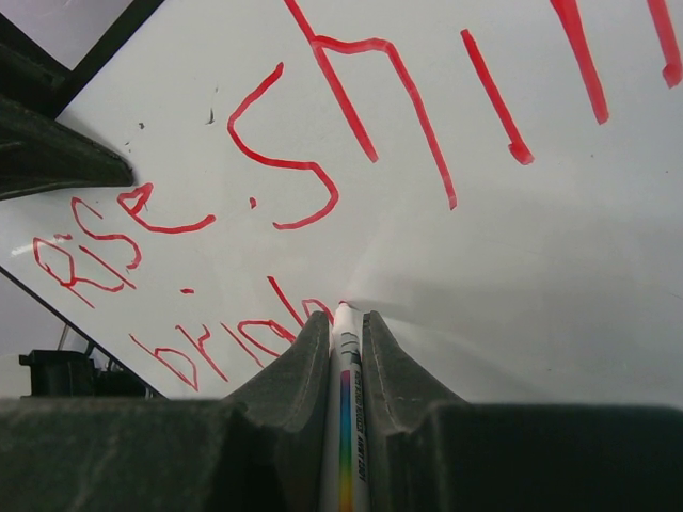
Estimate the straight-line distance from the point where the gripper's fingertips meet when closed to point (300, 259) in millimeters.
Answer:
48

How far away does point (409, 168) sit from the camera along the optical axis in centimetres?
14.6

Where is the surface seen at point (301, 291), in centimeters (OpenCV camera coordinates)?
(-1.8, 1.6, 20.5)

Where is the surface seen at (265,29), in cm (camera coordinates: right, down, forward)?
(-2.2, -6.4, 13.2)

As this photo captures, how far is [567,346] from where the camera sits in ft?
0.561

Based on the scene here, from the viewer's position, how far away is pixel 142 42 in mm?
147

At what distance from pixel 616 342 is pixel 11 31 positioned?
0.812 ft

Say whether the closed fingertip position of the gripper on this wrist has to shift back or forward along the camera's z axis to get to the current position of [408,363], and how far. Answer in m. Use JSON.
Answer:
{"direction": "back", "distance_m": 0.051}

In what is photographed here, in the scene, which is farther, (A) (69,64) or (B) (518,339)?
(A) (69,64)

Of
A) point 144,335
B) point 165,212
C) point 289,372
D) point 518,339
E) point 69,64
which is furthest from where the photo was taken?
point 69,64

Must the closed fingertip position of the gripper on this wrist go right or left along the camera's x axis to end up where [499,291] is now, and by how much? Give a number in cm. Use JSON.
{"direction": "right", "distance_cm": 6.1}

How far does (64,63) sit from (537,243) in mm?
736

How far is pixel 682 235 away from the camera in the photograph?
0.129 meters

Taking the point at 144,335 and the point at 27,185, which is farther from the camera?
the point at 144,335

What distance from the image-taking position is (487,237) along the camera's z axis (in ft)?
0.500

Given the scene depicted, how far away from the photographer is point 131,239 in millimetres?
223

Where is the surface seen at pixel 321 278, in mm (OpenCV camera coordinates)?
(-8, 10, 195)

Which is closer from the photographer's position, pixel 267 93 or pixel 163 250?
pixel 267 93

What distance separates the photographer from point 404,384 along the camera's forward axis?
0.283 ft

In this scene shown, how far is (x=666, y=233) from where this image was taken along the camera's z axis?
130 millimetres

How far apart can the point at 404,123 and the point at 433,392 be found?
84 mm

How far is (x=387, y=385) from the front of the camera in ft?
0.279

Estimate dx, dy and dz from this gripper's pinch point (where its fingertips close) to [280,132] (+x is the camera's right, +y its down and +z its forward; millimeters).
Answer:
(-16, -60, 5)

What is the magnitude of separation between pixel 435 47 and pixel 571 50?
1.29 inches

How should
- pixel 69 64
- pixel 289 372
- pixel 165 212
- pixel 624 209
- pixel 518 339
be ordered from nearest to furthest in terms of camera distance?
pixel 289 372 → pixel 624 209 → pixel 518 339 → pixel 165 212 → pixel 69 64

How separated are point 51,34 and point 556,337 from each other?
74.4 cm

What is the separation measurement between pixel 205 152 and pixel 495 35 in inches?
4.17
